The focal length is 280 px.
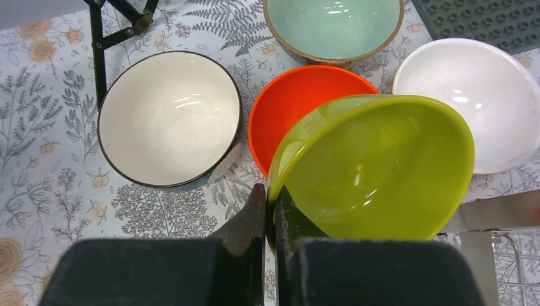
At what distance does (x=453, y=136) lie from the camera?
0.130 meters

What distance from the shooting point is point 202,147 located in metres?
0.268

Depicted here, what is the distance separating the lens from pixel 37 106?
28.6 cm

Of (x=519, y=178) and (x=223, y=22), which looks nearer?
(x=519, y=178)

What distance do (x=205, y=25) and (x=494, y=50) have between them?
281 mm

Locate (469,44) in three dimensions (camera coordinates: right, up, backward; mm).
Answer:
(168, 95, -233)

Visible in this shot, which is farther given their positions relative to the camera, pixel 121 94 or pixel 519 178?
pixel 519 178

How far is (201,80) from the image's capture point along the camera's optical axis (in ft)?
0.784

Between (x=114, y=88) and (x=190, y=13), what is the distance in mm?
148

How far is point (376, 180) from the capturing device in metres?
0.174

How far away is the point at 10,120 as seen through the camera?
0.925ft

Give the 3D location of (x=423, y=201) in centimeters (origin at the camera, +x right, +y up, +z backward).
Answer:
(8.5, -2.5, -15.5)

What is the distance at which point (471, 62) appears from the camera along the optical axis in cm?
24.0

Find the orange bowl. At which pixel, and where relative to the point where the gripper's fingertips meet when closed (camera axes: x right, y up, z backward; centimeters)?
[290,104], offset (1.6, 6.4, -9.5)

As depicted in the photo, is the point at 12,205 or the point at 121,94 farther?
the point at 12,205

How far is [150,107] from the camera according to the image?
25.5 centimetres

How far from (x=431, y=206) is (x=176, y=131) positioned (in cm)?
22.6

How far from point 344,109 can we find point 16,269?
309 mm
